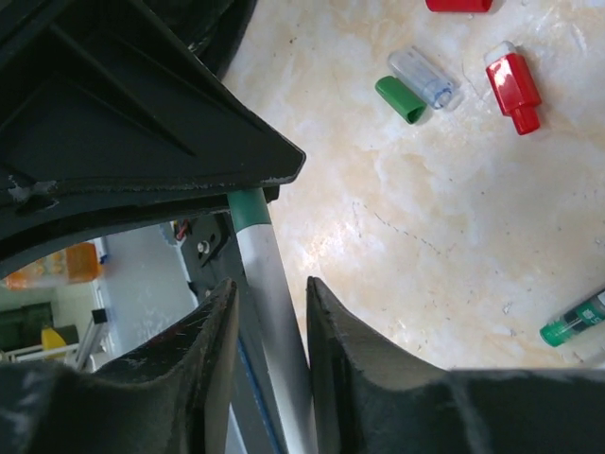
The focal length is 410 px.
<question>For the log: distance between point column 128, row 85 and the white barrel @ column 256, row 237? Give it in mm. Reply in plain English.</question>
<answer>The segment joining point column 128, row 85 and the white barrel @ column 256, row 237 has a length of 59 millimetres.</answer>
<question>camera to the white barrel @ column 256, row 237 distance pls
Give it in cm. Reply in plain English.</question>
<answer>Measured from the camera, the white barrel @ column 256, row 237 is 13.2 centimetres away.</answer>
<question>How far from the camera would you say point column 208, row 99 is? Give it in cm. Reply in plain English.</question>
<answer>The estimated depth of point column 208, row 99 from the camera is 12.8 centimetres.</answer>
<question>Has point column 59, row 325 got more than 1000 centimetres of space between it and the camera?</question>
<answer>nope</answer>
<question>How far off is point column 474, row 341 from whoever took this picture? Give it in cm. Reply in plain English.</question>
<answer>The range from the camera to point column 474, row 341 is 21.2 centimetres.</answer>
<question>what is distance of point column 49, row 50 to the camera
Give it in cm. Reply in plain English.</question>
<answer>The distance from the camera to point column 49, row 50 is 10.1 centimetres.</answer>
